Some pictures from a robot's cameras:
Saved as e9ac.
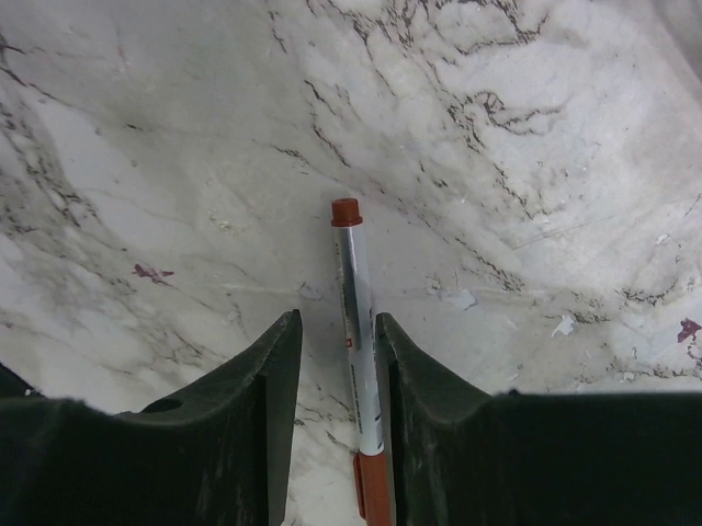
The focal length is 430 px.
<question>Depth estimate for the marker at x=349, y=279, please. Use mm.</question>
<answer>The marker at x=349, y=279 sits 149 millimetres from the camera.</answer>
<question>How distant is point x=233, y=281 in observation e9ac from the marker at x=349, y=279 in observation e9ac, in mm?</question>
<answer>The distance of the marker at x=349, y=279 in observation e9ac from point x=233, y=281 in observation e9ac is about 43 millimetres.</answer>
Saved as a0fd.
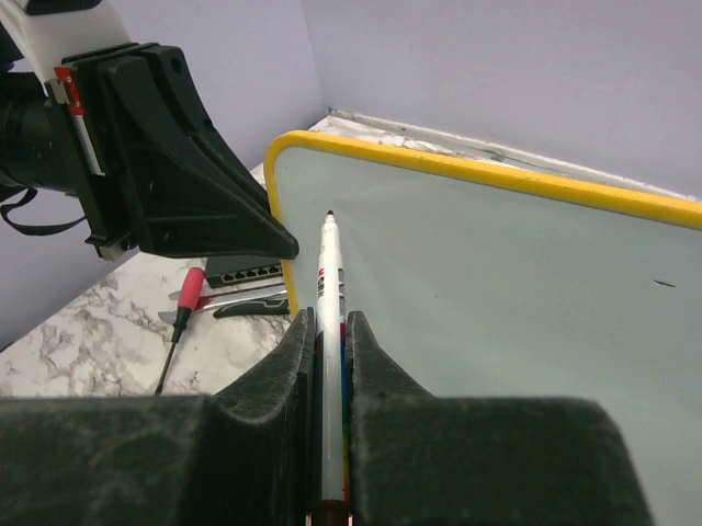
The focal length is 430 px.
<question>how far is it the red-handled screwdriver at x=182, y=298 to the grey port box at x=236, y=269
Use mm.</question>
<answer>The 3D distance between the red-handled screwdriver at x=182, y=298 and the grey port box at x=236, y=269 comes to 71 millimetres.</answer>
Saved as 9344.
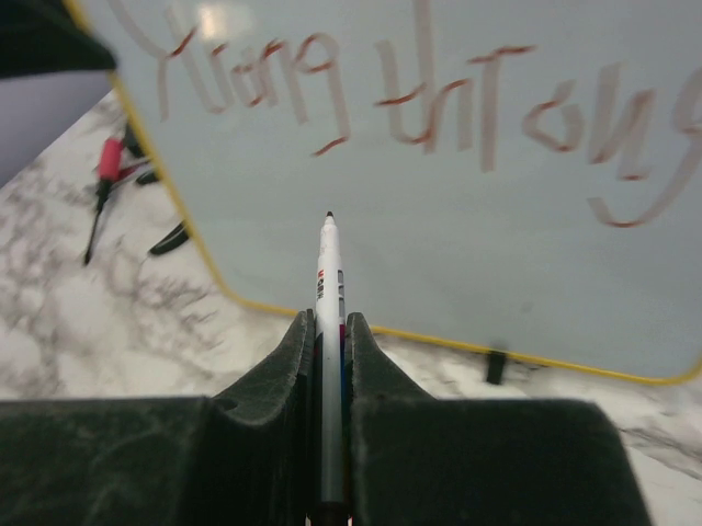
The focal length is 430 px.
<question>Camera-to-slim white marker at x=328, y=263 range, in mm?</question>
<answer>The slim white marker at x=328, y=263 appears at a camera distance of 162 millimetres.</answer>
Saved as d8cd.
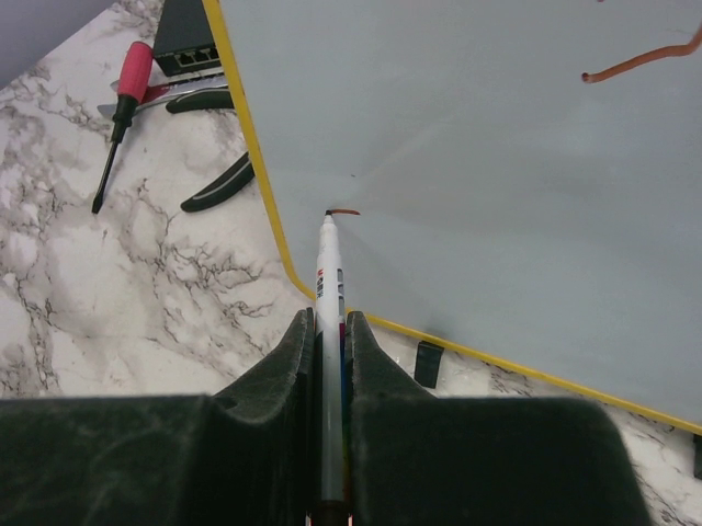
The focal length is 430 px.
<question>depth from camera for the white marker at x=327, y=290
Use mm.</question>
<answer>The white marker at x=327, y=290 appears at a camera distance of 150 millimetres.</answer>
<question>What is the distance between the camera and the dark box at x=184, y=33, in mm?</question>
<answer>Along the camera's viewing axis, the dark box at x=184, y=33 is 387 millimetres out.</answer>
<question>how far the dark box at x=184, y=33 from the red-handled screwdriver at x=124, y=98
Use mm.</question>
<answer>In the real scene, the dark box at x=184, y=33 and the red-handled screwdriver at x=124, y=98 are separated by 82 millimetres, point to point.</answer>
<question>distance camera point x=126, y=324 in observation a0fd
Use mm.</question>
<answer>From the lens, point x=126, y=324 in observation a0fd is about 530 millimetres away.</answer>
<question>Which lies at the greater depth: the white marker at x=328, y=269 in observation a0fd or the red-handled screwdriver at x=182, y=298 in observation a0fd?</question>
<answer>Of the two, the white marker at x=328, y=269 in observation a0fd and the red-handled screwdriver at x=182, y=298 in observation a0fd, the farther is the red-handled screwdriver.</answer>
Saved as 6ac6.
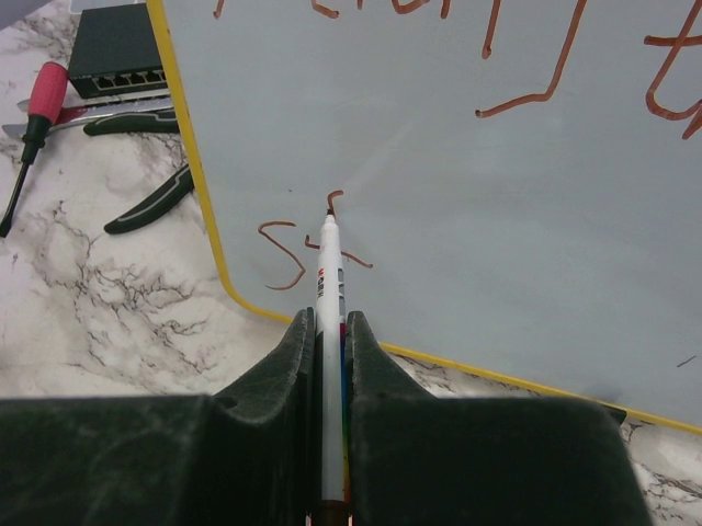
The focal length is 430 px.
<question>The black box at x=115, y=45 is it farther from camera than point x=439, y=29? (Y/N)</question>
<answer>Y</answer>
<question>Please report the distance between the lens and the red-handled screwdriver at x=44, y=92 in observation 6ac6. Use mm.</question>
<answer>The red-handled screwdriver at x=44, y=92 in observation 6ac6 sits 360 millimetres from the camera.</answer>
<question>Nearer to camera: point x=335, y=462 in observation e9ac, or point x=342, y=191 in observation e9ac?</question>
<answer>Weighing point x=335, y=462 in observation e9ac against point x=342, y=191 in observation e9ac for camera distance, the nearer is point x=342, y=191 in observation e9ac.</answer>
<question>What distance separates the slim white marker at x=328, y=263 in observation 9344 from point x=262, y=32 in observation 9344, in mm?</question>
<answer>The straight-line distance between the slim white marker at x=328, y=263 in observation 9344 and point x=262, y=32 in observation 9344 is 115 millimetres.</answer>
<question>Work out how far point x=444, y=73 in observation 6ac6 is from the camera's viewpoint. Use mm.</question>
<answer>The image puts point x=444, y=73 in observation 6ac6 at a depth of 141 millimetres.</answer>
